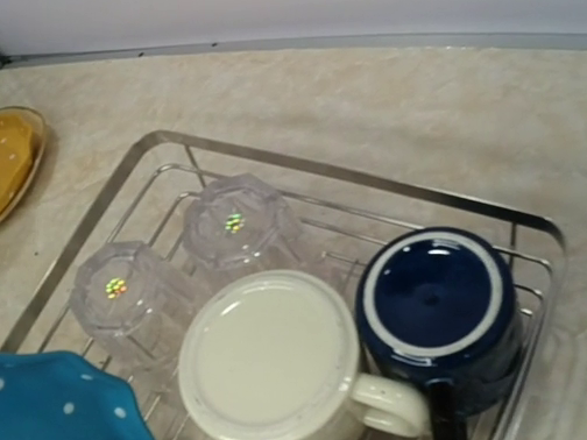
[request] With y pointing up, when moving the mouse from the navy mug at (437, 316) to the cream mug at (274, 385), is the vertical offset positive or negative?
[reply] negative
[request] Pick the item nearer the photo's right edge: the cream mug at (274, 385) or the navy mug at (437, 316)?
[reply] the navy mug
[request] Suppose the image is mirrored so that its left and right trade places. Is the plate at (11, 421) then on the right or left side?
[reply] right
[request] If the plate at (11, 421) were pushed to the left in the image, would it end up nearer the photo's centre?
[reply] no
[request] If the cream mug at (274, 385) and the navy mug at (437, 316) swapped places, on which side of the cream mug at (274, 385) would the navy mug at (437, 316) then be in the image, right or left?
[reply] left
